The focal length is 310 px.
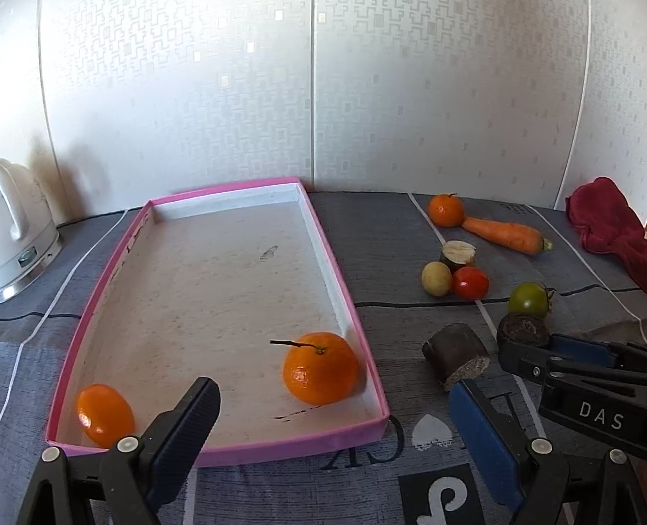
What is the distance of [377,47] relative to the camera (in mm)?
281

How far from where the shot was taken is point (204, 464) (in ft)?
0.387

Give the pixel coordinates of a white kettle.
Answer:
(4,235)

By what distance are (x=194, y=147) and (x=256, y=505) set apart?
370 millimetres

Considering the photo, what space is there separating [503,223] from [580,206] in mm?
188

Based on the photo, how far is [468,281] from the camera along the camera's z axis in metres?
0.215

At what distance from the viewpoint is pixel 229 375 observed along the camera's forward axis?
17.0 centimetres

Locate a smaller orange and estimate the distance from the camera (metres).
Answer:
[104,413], 0.115 metres

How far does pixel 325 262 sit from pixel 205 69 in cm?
27.1

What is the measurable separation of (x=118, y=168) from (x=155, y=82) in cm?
13.0

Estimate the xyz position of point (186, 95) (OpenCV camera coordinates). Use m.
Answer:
(-0.163, -0.202, 0.301)

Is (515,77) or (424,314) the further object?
(515,77)

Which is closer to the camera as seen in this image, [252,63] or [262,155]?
[252,63]

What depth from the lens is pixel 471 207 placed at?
365 mm

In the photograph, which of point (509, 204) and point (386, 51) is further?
point (509, 204)

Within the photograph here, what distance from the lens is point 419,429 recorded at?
14.0 cm

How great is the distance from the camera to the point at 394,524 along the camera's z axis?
99 millimetres

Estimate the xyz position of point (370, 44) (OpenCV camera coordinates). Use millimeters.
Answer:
(49, -248, 279)

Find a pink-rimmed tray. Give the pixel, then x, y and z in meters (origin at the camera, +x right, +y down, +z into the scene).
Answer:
[331,267], at (0.006, 0.003, 0.212)

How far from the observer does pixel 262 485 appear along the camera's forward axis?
0.117 m
